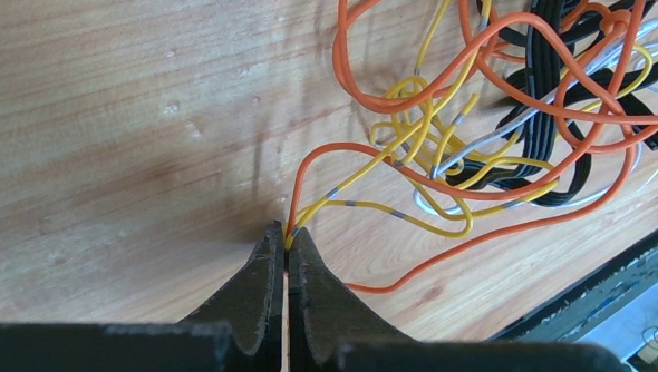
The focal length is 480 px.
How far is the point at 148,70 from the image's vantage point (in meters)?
0.097

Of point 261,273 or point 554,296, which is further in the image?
point 554,296

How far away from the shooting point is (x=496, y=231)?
234 mm

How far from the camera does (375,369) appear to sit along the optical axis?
32 millimetres

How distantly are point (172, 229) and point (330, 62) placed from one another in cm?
6.1

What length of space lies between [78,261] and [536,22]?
128mm

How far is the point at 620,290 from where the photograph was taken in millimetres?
526

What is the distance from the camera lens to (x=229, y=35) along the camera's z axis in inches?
4.03

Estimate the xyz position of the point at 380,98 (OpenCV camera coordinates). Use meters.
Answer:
(0.014, -0.023, 0.130)

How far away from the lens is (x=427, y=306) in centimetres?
26.2

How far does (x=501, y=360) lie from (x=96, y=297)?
119 millimetres

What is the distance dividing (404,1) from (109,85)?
0.250 ft

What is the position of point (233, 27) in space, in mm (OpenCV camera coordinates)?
(-21, -34, 102)

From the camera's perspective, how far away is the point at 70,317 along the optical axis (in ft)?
0.407

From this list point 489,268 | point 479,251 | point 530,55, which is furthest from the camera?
point 489,268

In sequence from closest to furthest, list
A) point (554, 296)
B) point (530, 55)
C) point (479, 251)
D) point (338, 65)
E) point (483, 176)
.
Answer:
point (338, 65)
point (530, 55)
point (483, 176)
point (479, 251)
point (554, 296)

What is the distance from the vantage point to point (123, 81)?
3.73 inches

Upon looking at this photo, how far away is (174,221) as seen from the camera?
0.409 feet

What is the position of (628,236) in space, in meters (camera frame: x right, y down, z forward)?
(0.250, 0.042, 0.423)

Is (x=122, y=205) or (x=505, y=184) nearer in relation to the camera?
(x=122, y=205)

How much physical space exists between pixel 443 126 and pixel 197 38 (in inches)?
3.61

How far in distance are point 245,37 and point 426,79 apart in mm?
66

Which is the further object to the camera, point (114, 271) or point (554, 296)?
point (554, 296)
